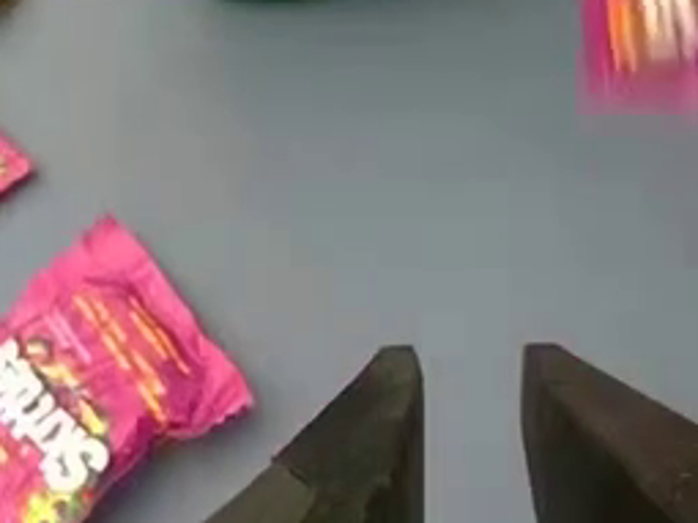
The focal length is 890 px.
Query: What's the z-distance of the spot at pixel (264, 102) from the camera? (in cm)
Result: Roughly 29.2 centimeters.
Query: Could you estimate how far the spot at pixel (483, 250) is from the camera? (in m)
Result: Roughly 0.237 meters.
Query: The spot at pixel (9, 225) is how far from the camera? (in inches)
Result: Roughly 11.1 inches.
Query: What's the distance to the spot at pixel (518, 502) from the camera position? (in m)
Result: Roughly 0.193 meters.
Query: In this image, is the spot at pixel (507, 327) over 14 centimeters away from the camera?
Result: Yes.
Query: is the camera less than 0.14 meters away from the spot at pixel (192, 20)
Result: No.
